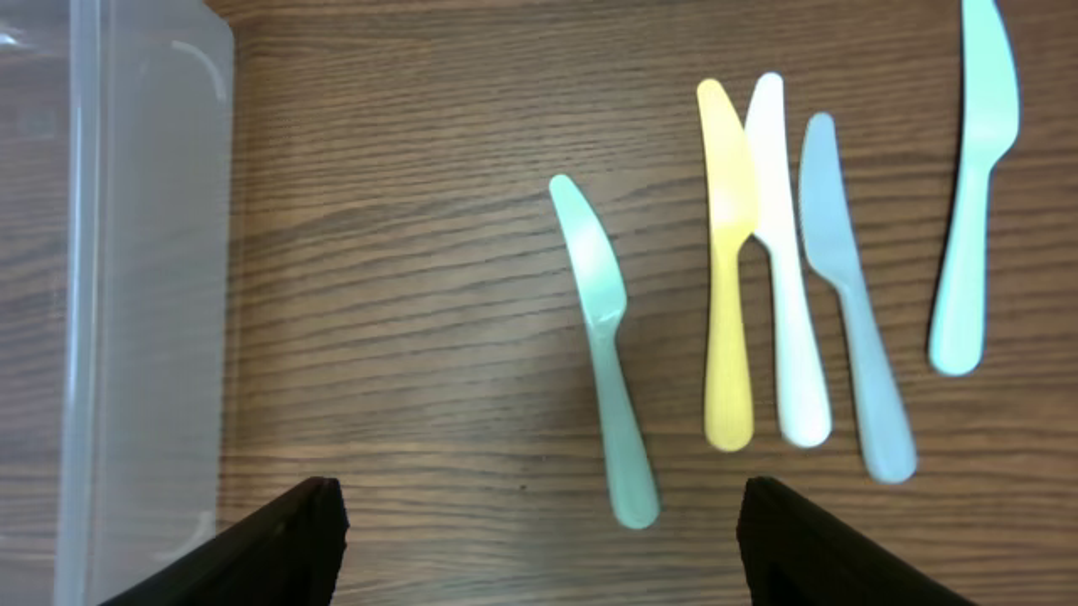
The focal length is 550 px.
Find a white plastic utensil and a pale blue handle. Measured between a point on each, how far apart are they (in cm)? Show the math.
White plastic utensil: at (799, 367), depth ~ 25.7 cm
Pale blue handle: at (634, 495), depth ~ 26.1 cm
Offset in the image plane ~ 9.9 cm
Depth offset = 26.1 - 25.7 = 0.4 cm
Distance = sqrt(offset in the image plane**2 + depth offset**2) = sqrt(9.9**2 + 0.4**2) = 9.9 cm
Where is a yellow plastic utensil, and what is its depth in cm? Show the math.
Position in the image: (728, 154)
Opposite edges: (726, 94), (734, 449)
Span in pixels = sqrt((734 - 726)**2 + (449 - 94)**2) = 355 px
True span ~ 16.8 cm
Distance from the camera = focal length * true span / span in pixels = 550 * 16.8 / 355 = 26.0 cm
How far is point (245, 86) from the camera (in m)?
0.281
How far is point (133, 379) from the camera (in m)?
0.236
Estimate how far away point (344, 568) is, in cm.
28.3
